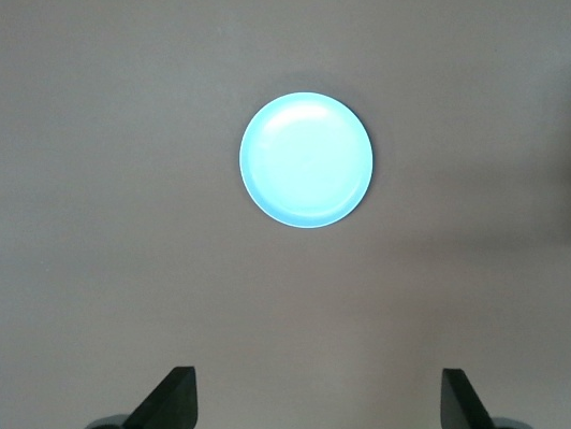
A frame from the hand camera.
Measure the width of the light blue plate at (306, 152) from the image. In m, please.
0.183m
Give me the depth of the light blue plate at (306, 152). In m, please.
0.581m
